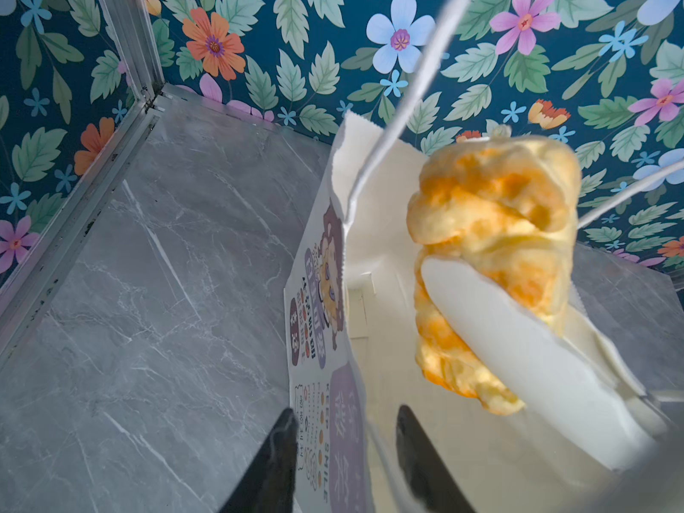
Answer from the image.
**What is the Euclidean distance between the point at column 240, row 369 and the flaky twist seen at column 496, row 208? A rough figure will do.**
32 cm

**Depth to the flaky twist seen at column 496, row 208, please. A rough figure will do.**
9 cm

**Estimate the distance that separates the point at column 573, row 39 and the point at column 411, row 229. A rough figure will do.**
42 cm

